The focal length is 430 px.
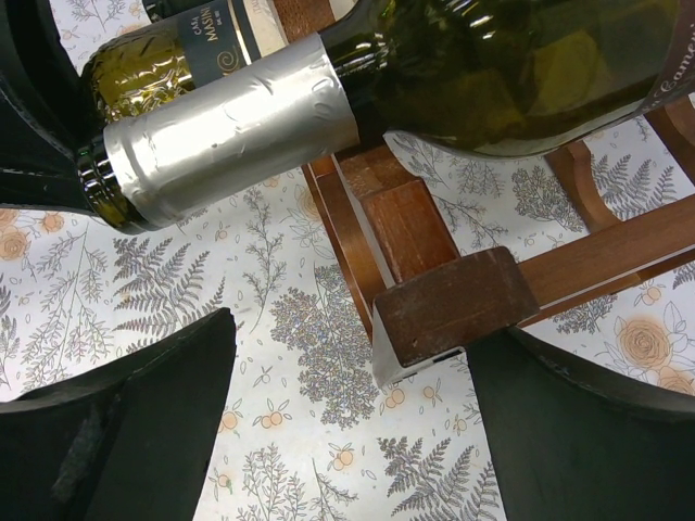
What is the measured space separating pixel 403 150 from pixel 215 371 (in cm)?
31.5

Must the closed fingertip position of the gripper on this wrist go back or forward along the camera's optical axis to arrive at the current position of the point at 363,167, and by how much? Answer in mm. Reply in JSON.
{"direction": "back", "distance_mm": 35}

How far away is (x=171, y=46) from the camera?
7.34 inches

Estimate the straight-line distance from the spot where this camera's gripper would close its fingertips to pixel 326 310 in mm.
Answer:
206

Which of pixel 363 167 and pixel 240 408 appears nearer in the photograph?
pixel 363 167

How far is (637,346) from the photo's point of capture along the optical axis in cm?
33.5

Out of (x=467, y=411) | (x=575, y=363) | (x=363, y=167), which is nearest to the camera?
(x=575, y=363)

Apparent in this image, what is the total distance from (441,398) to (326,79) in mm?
281

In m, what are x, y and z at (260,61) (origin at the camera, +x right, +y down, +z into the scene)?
(-0.024, -0.053, 0.110)

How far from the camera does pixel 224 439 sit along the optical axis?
12.87 inches

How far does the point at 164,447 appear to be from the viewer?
9.4 cm

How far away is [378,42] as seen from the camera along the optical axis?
105 millimetres

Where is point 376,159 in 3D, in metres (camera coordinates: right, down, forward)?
(0.007, -0.028, 0.114)

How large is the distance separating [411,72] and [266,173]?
0.045 metres

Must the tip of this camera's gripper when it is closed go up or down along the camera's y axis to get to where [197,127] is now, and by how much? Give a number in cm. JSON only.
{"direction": "up", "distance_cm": 5.3}

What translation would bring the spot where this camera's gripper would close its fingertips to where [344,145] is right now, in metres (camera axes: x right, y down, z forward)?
(0.000, -0.051, -0.035)

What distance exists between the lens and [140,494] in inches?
3.30

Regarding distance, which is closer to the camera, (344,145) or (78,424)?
(78,424)

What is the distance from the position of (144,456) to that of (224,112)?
0.261 feet

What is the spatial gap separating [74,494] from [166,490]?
0.032 meters

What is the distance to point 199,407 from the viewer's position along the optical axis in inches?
4.52

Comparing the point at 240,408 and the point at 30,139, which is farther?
the point at 240,408

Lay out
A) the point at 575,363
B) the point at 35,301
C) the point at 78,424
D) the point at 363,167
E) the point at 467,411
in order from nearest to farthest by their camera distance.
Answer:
1. the point at 78,424
2. the point at 575,363
3. the point at 363,167
4. the point at 467,411
5. the point at 35,301

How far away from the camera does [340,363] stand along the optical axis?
34.0cm

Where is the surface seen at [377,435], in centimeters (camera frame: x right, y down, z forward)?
(2.0, 13.0, 32.3)

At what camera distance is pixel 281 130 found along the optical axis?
0.106 m

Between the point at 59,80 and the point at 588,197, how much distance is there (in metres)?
0.381
